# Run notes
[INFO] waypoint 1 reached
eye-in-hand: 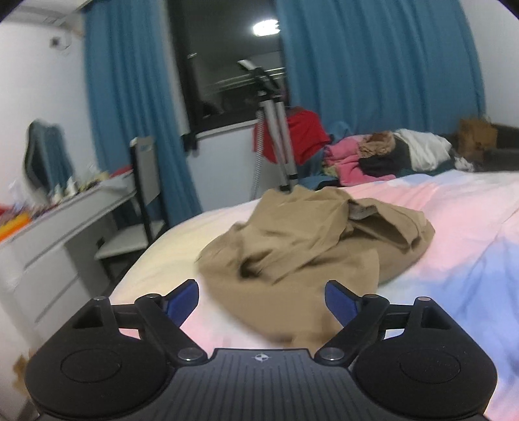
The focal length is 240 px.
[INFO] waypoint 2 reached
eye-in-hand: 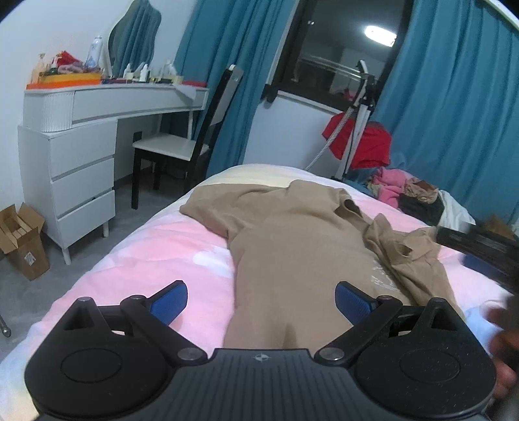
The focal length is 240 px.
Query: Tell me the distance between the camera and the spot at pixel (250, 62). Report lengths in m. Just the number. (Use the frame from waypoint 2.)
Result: 1.347
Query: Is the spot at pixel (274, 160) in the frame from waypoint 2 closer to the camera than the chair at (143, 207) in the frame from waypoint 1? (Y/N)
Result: N
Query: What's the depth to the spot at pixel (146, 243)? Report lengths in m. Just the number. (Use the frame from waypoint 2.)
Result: 0.283
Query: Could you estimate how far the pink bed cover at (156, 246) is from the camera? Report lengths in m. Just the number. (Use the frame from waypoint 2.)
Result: 0.281
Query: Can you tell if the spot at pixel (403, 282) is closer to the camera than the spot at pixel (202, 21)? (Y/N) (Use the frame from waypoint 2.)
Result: Y
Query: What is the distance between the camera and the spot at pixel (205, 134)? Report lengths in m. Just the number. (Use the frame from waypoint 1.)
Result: 1.525
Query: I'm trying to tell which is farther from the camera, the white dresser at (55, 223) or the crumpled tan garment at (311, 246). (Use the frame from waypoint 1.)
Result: white dresser
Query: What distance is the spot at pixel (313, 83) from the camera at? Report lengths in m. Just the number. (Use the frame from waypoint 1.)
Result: 1.277
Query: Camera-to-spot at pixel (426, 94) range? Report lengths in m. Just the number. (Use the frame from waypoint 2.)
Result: 1.149
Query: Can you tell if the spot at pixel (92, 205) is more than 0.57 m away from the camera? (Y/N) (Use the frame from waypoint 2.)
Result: Y
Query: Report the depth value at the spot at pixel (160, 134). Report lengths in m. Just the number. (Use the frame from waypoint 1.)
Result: 1.418
